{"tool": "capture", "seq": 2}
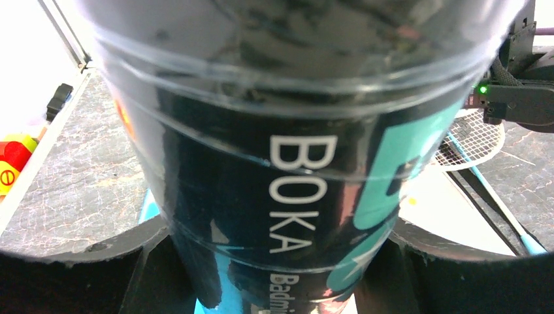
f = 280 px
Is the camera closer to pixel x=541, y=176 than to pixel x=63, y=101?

Yep

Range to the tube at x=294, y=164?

48 millimeters

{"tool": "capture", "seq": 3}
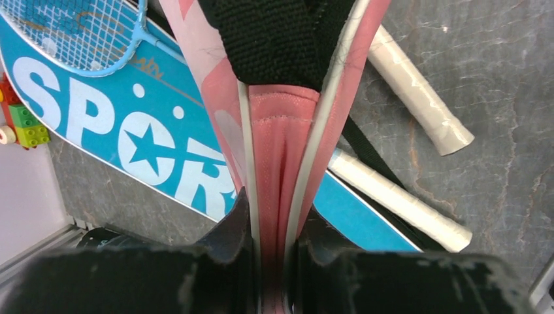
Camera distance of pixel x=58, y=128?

411 millimeters

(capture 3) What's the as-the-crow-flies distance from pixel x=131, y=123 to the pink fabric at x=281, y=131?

364 millimeters

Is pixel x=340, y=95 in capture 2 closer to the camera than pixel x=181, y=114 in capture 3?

Yep

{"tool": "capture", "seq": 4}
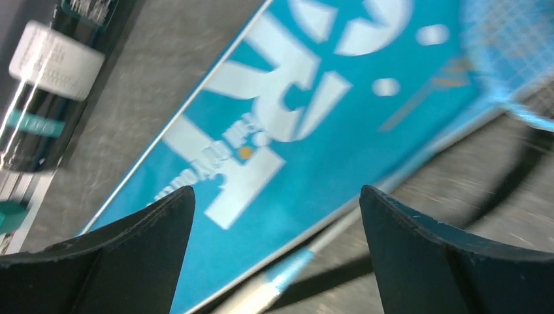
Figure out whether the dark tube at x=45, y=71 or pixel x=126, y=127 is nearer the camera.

The dark tube at x=45, y=71

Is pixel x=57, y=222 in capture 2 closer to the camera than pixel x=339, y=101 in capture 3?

Nope

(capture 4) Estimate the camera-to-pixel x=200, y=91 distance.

253 millimeters

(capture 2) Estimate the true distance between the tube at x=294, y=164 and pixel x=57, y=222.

440 millimeters

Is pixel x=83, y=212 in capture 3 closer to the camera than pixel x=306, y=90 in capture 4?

Nope

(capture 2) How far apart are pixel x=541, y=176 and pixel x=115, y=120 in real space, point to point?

681 millimeters

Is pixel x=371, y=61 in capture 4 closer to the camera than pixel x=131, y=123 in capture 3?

Yep

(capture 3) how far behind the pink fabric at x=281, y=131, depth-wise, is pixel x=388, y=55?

170 millimeters

